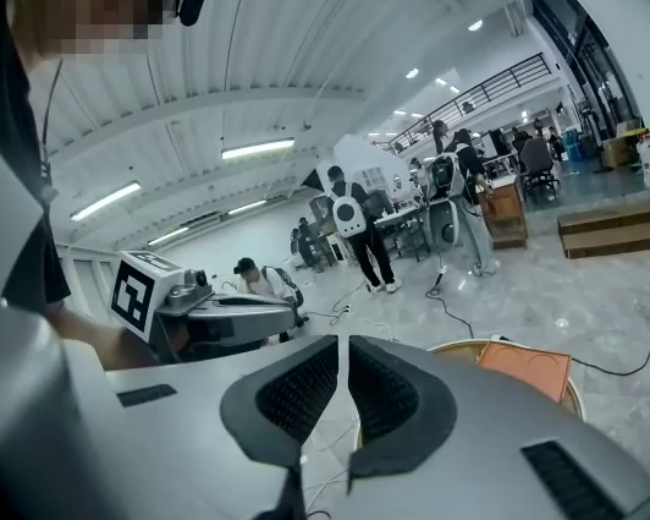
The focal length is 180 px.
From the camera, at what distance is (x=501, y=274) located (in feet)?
4.228

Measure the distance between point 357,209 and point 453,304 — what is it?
136.8 centimetres

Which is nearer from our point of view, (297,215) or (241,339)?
(241,339)

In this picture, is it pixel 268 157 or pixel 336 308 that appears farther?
pixel 268 157

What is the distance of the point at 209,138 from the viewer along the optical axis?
7.175 ft

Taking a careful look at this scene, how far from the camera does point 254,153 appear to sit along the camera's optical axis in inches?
128.35

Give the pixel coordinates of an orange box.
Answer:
[522,370]

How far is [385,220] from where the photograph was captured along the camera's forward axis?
2.787 meters

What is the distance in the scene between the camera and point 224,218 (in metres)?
5.029

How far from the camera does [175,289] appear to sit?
159mm

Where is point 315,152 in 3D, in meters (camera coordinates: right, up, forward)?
(-0.258, 2.578, 4.022)

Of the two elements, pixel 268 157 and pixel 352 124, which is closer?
pixel 352 124

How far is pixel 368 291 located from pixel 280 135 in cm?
306.7

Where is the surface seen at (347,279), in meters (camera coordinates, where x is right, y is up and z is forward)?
(0.406, -0.357, 3.318)

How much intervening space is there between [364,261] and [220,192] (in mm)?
4185

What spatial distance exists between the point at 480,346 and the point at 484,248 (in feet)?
4.390

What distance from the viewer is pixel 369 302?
2.156m

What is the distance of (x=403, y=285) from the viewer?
7.006ft
